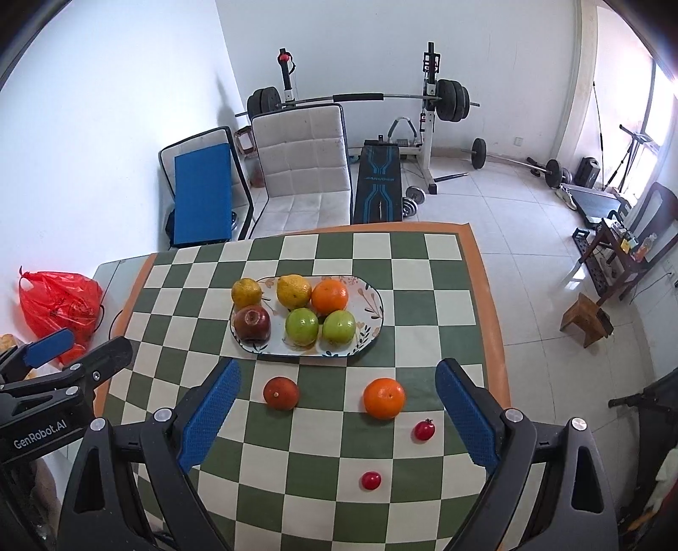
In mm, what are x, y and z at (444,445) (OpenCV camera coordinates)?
(168, 243, 327)

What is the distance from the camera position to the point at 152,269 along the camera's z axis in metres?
0.61

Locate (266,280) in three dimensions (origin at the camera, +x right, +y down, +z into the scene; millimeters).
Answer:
(-138, -14, 504)

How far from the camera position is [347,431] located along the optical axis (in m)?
0.36

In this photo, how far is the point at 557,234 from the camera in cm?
145.4

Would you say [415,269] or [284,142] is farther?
[284,142]

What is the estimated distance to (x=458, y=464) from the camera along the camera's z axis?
0.30 meters

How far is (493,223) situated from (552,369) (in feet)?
3.47

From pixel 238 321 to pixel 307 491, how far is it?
30.0cm

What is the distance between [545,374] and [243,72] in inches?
113.32

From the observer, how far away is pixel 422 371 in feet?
1.31

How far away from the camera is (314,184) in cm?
113.9

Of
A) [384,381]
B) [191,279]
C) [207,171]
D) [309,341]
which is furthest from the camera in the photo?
[207,171]

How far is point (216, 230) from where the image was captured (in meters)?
1.02

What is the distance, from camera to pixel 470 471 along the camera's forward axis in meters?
0.29

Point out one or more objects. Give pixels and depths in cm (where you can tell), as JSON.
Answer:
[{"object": "wooden stool", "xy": [587, 320]}, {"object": "red-orange fruit", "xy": [281, 393], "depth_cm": 35.3}, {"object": "oval patterned plate", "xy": [375, 303], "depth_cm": 45.3}, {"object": "dark red apple", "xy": [252, 324], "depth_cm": 41.2}]

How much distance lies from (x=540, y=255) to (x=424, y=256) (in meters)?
1.47

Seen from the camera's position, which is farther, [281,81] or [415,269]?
[281,81]
